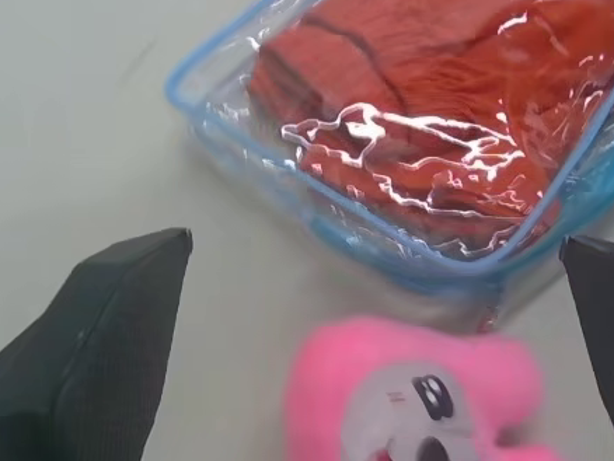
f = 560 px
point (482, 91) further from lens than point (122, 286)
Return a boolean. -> true
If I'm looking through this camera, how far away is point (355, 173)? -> 226mm
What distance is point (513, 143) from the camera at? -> 216mm
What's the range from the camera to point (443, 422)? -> 161mm
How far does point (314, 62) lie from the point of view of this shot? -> 253mm
